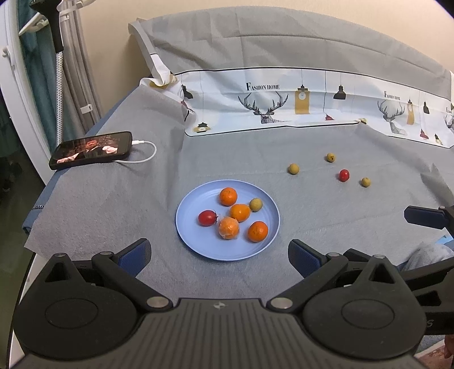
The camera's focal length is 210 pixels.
Q: Suppose a tracker confused the two and placed the glossy red tomato located at (207,218) at the red fruit located at (344,174)'s location. In the image, is its error toward the left or right?
A: right
Q: If you number the objects in this photo along a horizontal line so that the red fruit located at (344,174) gets a larger number than the glossy red tomato located at (207,218), do you start counting from the right or left?
A: left
